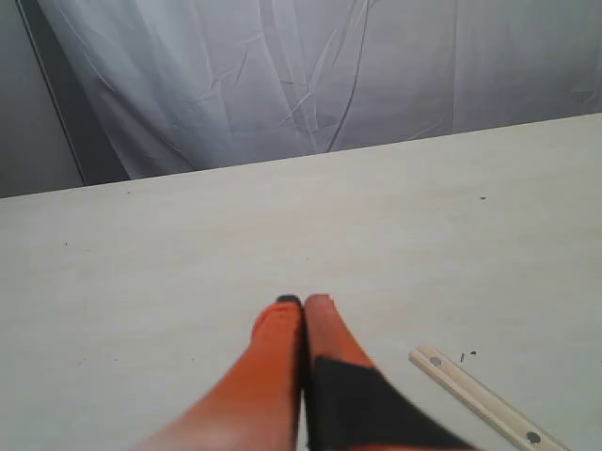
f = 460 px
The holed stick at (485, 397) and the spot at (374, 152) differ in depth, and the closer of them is the holed stick at (485, 397).
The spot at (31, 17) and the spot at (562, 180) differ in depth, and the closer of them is the spot at (562, 180).
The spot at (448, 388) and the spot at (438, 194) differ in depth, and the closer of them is the spot at (448, 388).
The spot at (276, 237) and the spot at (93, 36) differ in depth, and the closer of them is the spot at (276, 237).
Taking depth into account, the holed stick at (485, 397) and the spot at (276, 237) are 26.6 cm apart.
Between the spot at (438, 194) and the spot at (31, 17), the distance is 73.2 cm.
